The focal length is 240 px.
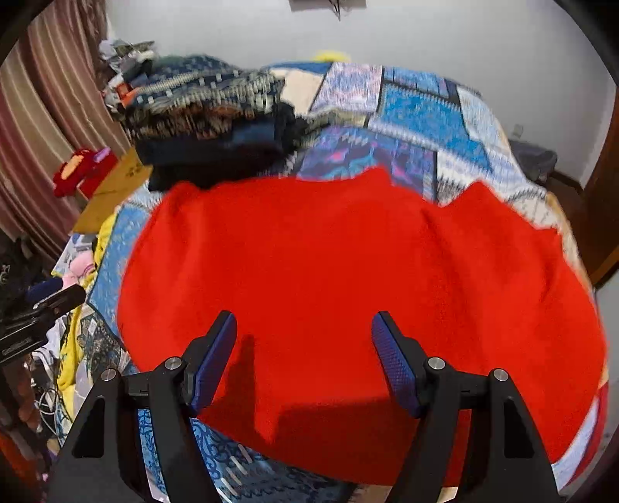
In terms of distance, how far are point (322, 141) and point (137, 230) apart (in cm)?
32.9

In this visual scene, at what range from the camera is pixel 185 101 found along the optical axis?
0.220 metres

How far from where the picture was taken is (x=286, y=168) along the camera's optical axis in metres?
0.328

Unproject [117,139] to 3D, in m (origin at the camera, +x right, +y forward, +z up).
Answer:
(-1.328, 1.176, 0.841)

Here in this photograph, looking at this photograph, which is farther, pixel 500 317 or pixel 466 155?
pixel 466 155

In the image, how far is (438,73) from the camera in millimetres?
886

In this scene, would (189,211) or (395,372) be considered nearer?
(395,372)

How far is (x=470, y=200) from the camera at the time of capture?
0.712 feet

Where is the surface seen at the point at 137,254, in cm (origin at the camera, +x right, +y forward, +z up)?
(-21.7, 26.1, 0.2)

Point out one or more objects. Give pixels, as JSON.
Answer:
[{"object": "red garment", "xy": [348, 271]}]

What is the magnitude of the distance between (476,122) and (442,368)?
0.659 metres

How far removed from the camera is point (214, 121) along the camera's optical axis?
0.841 feet

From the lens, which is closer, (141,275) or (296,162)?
(141,275)

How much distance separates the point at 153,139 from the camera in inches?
10.50

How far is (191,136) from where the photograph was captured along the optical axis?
268 mm

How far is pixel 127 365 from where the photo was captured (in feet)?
0.684

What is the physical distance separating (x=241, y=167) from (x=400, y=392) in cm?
33.1

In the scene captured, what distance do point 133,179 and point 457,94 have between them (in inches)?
40.21
